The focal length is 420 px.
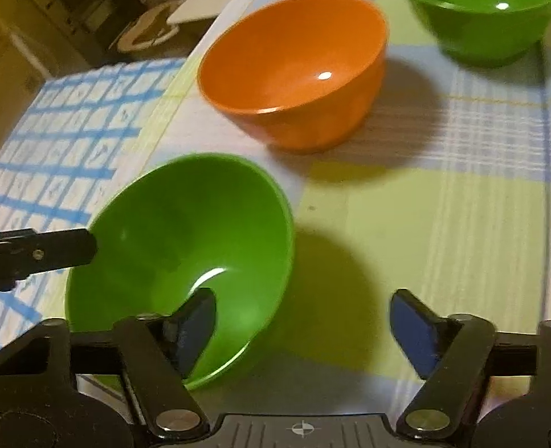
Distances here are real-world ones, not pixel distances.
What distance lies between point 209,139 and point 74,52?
5.976 feet

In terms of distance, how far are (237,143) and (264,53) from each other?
8.5cm

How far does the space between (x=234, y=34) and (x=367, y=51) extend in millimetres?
115

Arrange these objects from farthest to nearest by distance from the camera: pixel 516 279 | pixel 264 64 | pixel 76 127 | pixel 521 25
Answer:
pixel 76 127
pixel 264 64
pixel 521 25
pixel 516 279

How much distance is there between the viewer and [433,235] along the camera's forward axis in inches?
10.38

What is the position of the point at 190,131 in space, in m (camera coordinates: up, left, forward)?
(0.090, 0.085, 0.410)

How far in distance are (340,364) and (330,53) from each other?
10.01 inches

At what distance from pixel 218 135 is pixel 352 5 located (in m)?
0.169

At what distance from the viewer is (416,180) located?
29.0 cm

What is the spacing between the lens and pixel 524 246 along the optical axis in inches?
9.24

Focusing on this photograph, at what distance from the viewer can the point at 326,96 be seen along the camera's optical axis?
0.835 feet

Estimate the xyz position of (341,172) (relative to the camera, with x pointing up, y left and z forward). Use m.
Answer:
(0.038, -0.049, 0.317)

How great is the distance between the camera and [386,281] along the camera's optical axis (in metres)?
0.260

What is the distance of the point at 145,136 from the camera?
0.436m

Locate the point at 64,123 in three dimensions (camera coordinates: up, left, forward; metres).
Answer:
(0.288, 0.631, 1.141)

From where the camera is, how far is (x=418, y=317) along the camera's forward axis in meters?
0.109

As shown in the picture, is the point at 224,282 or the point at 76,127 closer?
the point at 224,282

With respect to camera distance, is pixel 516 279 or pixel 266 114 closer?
pixel 516 279

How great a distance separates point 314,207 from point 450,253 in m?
0.104

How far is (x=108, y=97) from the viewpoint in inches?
43.41

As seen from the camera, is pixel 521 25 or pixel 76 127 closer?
pixel 521 25

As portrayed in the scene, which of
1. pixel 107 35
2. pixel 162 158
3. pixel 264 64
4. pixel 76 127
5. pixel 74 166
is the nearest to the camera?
pixel 264 64

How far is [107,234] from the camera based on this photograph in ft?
0.893
